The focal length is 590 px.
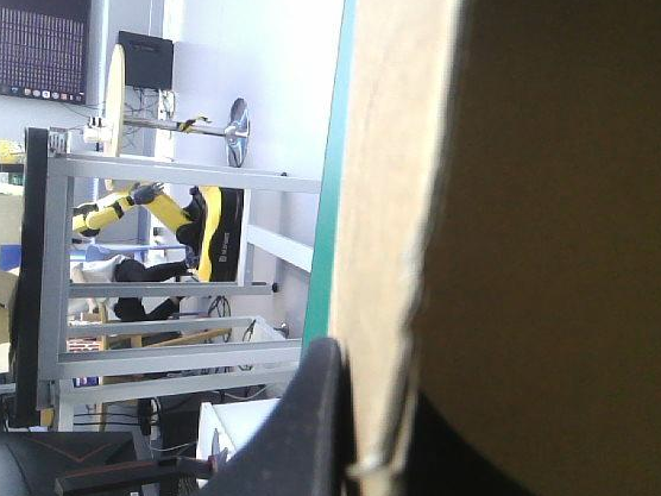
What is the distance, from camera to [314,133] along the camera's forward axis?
2918 mm

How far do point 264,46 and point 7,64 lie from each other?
8.882ft

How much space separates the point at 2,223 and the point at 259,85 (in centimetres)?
224.3

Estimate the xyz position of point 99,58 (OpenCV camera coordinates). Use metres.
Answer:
(-2.064, -1.696, 5.288)

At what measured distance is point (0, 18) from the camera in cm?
489.2

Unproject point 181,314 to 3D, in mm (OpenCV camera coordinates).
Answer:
(-990, 441, 3970)

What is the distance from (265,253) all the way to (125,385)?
5.026 ft

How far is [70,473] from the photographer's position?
1.53 m

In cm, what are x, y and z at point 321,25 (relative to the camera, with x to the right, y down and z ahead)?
(-4.4, -110.3, 287.9)

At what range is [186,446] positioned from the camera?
2.39m

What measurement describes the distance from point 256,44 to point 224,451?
2772mm

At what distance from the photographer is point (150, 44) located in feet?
17.73

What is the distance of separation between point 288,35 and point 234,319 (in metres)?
1.65

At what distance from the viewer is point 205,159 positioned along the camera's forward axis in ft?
15.07

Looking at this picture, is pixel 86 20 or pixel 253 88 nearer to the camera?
pixel 253 88

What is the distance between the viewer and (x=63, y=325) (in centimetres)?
179.7

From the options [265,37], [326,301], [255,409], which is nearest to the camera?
[326,301]

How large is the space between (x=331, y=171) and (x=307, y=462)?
1.676 feet

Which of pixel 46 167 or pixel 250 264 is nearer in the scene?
pixel 46 167

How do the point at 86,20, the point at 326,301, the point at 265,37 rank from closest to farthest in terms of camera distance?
the point at 326,301
the point at 265,37
the point at 86,20

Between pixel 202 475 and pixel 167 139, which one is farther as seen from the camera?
pixel 167 139

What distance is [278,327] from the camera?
328.2 cm

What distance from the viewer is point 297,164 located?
310.0cm
